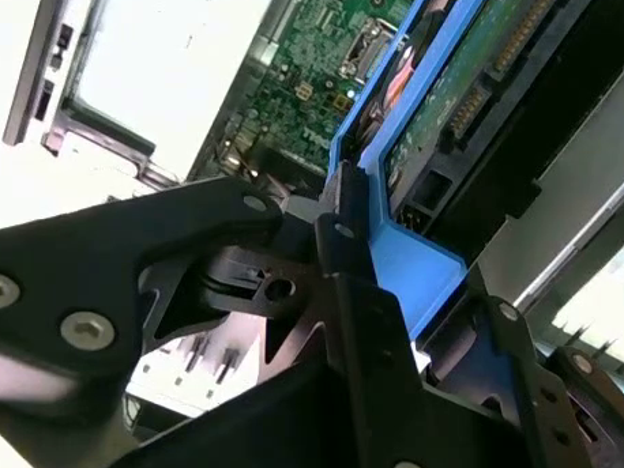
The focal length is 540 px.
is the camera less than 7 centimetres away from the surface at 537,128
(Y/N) N.
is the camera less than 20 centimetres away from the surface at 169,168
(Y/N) N.
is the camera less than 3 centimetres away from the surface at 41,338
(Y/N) N.
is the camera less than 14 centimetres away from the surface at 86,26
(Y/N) N.
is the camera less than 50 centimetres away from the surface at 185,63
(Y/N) Y.
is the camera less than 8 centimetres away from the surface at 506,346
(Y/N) N.
